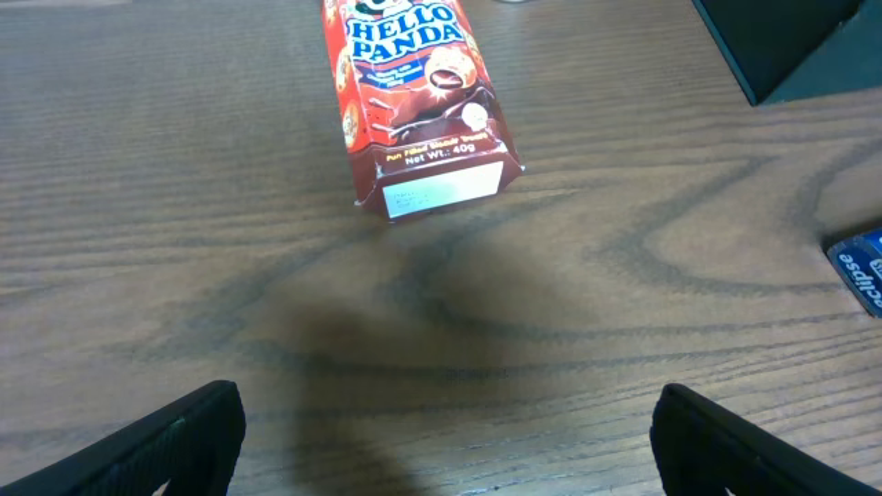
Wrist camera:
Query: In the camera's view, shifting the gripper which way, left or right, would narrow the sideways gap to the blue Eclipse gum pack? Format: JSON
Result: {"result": "right"}
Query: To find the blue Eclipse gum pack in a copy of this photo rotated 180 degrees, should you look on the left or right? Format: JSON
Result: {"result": "left"}
